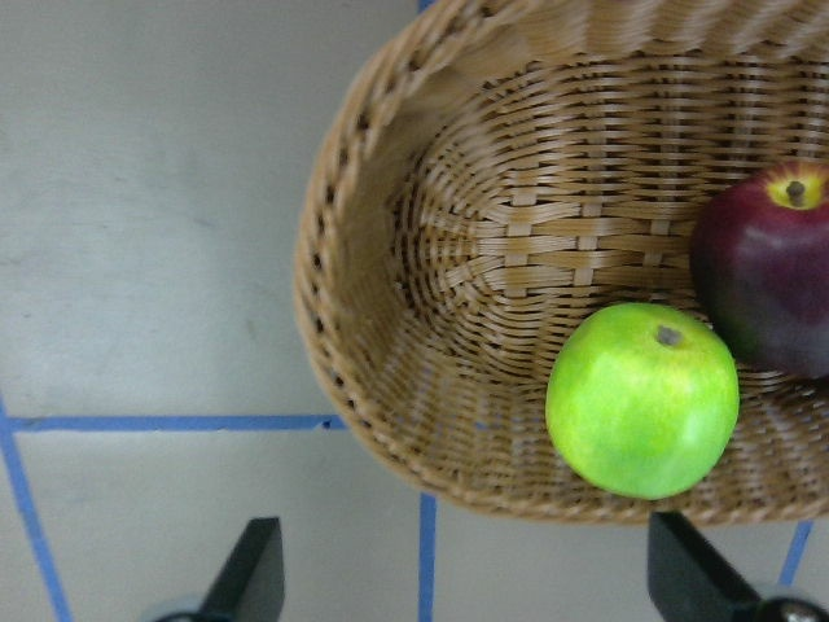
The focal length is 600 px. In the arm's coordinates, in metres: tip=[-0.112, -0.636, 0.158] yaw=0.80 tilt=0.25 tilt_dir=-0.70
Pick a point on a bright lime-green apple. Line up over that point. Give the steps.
Bright lime-green apple: at (643, 391)
Going straight down, the gripper lands at: (436, 328)
Gap right in the picture: about 0.081 m
Gap up in the picture: about -0.005 m
Picture right, in the arm's axes = (cos(yaw), sin(yaw)) = (cos(0.80), sin(0.80)) = (0.697, 0.717)
Picture up, in the arm's axes = (-sin(yaw), cos(yaw)) = (-0.717, 0.697)
Move = gap right * picture right + gap up * picture up = 0.081 * (0.697, 0.717) + (-0.005) * (-0.717, 0.697) = (0.060, 0.055) m
Goal = tip + move = (-0.112, -0.636) + (0.060, 0.055) = (-0.052, -0.581) m
Distance to move = sqrt(0.060^2 + 0.055^2) = 0.081 m
Lined up before moving (within 0.02 m)? 0.081 >= 0.02, so no
